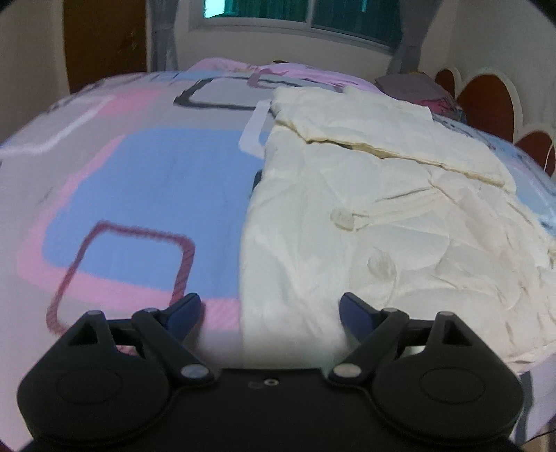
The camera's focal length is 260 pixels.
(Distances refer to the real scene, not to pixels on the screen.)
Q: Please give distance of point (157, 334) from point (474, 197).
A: Approx. 12.6 in.
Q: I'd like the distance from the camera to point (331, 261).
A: Approx. 6.5 in.
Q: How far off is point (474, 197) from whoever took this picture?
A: Approx. 9.1 in.
